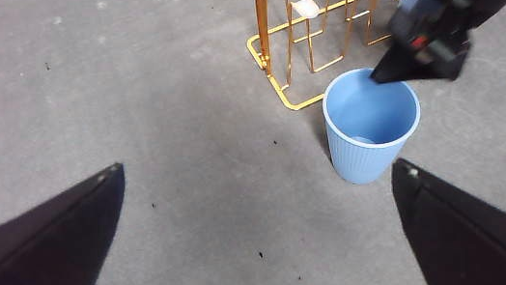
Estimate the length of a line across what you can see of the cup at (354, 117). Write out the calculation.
Actual size ≈ 8.0 cm
Edge pixels: (324, 95), (400, 149)
Size in the image = √((400 − 324)² + (149 − 95)²) = 93 px
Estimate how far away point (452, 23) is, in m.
0.356
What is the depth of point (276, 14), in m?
0.613
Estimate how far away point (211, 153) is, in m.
0.494
